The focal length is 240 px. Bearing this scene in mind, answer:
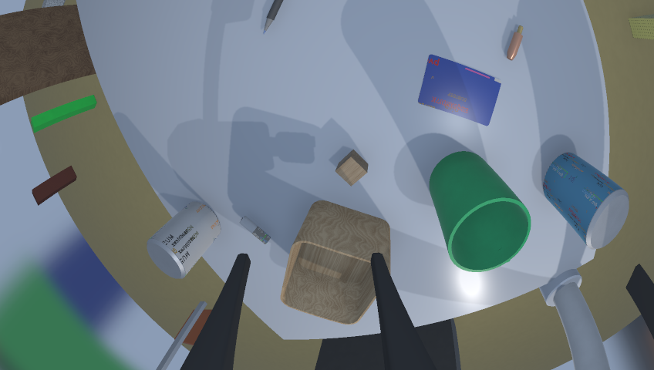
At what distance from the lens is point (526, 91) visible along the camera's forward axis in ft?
0.630

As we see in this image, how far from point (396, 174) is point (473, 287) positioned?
0.250m

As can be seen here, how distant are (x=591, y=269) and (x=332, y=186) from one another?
2.249 metres

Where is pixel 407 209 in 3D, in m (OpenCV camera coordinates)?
(0.099, 0.030, 0.289)

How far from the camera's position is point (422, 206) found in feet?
0.927

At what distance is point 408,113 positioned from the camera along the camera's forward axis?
23.8 cm

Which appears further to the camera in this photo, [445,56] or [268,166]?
[268,166]

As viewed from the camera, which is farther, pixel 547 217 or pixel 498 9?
pixel 547 217

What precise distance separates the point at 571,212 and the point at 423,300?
272mm

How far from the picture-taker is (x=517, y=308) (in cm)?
128.5

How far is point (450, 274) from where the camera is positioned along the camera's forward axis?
32.3cm

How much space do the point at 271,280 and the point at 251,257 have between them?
0.060m

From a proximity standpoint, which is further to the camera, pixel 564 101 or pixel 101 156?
pixel 101 156

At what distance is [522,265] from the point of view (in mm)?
291

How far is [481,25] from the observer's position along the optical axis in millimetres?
176

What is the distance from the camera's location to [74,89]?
1.204 metres

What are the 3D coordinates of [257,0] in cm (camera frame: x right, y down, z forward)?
(-7.6, -20.3, 20.8)
